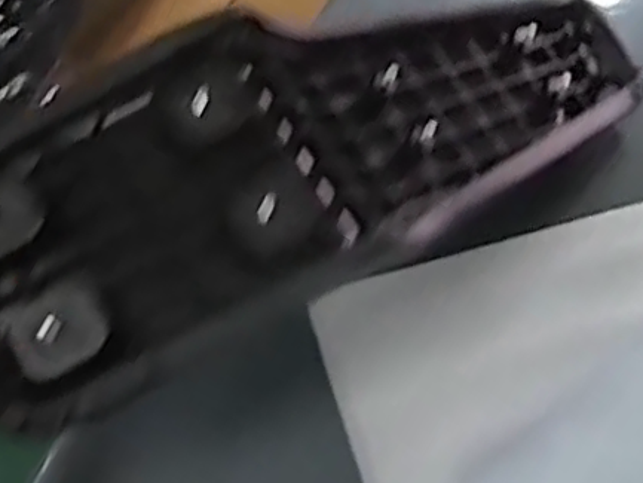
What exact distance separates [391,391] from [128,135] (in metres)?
0.284

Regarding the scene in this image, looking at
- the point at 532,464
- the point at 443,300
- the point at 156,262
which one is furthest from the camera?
the point at 443,300

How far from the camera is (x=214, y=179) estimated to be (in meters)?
0.516

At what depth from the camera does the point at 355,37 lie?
636mm

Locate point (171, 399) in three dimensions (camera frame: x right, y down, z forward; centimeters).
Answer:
(-11.5, 12.1, 64.5)

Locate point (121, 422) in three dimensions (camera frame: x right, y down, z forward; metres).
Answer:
(-0.152, 0.138, 0.639)

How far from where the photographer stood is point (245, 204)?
51.4 centimetres

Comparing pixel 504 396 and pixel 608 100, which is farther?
pixel 608 100

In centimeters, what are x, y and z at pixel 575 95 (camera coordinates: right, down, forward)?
(21.2, -12.1, 70.8)

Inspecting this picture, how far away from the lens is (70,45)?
3.527ft

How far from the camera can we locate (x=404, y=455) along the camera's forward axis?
2.072ft

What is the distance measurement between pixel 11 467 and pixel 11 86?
54.9cm

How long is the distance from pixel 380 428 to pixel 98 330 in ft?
0.835

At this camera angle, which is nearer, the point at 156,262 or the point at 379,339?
the point at 156,262

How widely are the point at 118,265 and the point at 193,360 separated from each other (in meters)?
0.163

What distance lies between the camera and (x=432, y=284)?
0.689 meters

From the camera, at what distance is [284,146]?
1.803ft

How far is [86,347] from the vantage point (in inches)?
18.83

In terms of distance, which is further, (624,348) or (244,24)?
(624,348)

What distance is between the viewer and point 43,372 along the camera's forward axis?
1.572ft

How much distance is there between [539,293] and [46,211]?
38.6 cm

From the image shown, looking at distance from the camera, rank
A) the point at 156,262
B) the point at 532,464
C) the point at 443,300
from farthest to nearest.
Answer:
the point at 443,300, the point at 532,464, the point at 156,262

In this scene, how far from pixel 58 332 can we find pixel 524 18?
451mm
